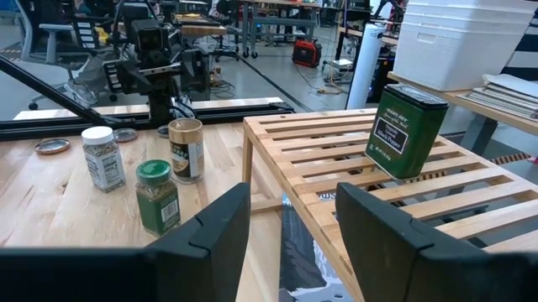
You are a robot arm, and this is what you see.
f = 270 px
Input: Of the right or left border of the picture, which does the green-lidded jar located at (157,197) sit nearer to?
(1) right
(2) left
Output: (2) left
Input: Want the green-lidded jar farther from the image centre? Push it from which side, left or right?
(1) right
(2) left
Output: (1) right
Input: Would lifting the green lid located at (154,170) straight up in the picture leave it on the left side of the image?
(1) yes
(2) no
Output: (1) yes
